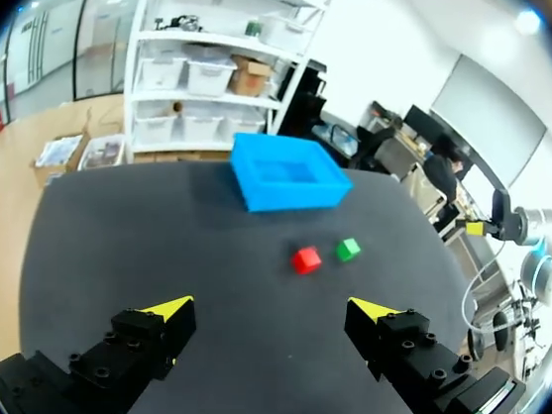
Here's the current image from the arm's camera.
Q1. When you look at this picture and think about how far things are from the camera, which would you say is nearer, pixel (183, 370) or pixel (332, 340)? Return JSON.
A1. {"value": "pixel (183, 370)"}

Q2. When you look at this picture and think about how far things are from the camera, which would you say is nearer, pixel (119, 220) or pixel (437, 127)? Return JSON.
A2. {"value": "pixel (119, 220)"}

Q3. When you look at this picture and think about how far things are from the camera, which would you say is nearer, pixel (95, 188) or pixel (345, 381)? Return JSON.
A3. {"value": "pixel (345, 381)"}

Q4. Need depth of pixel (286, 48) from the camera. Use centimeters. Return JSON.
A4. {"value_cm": 111.0}

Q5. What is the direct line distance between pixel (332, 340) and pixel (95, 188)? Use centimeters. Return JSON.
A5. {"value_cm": 46.8}

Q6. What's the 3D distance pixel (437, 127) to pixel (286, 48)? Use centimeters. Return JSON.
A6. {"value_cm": 237.8}

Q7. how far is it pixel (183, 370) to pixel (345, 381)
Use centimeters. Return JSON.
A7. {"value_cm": 22.4}

